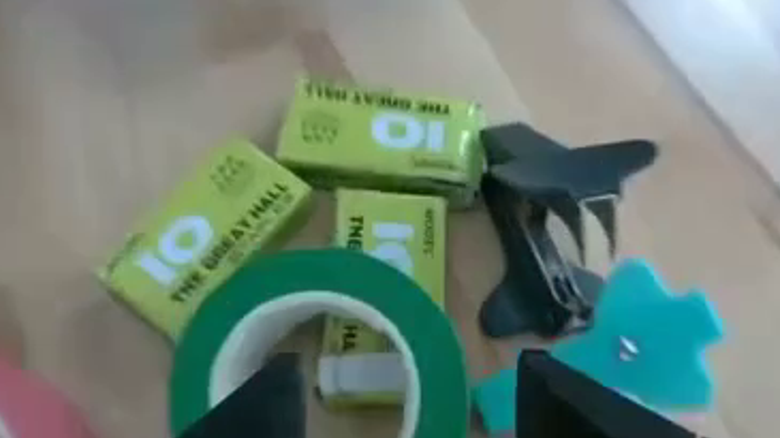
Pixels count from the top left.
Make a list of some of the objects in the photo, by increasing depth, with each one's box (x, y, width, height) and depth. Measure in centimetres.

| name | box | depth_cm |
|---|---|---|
| teal plastic clip | [474, 259, 250, 175] | 14.2 |
| small yellow-green box | [316, 188, 131, 220] | 16.0 |
| small yellow-green box | [98, 139, 212, 199] | 17.7 |
| small yellow-green box | [278, 77, 207, 128] | 18.6 |

